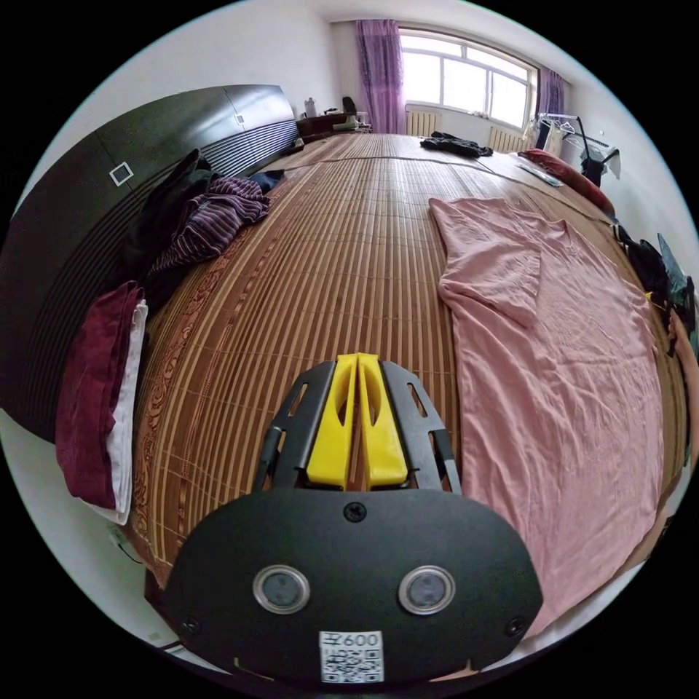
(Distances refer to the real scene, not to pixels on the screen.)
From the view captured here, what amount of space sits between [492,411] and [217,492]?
323 millimetres

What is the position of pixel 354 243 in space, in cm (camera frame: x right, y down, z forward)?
(0.3, -19.7, 32.5)

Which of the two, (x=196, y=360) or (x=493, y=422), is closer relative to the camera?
(x=493, y=422)

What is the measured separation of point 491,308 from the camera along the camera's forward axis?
9.38 inches

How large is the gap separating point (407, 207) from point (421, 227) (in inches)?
3.59

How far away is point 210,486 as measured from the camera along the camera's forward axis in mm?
176

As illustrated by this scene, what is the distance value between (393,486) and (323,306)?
24.3cm

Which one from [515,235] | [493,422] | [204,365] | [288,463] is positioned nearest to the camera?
[288,463]

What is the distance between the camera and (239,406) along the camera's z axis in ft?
0.717

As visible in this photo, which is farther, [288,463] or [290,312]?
[290,312]

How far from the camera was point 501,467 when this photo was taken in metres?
0.161

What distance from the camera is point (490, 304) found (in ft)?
0.787

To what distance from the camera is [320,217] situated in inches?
14.88

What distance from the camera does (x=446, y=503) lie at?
0.046 metres

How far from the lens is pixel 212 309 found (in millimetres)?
291

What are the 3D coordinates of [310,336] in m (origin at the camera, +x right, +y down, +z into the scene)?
(-0.052, -0.027, 0.253)

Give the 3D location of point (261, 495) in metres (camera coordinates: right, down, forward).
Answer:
(-0.027, 0.041, 0.049)

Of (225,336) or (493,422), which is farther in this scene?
(225,336)

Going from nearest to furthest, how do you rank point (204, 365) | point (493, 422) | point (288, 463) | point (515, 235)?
point (288, 463), point (493, 422), point (204, 365), point (515, 235)

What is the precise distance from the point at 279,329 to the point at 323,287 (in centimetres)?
8.8

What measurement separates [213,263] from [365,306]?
0.347 m

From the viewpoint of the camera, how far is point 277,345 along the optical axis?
250 mm

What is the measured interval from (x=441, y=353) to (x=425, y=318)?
5.1cm
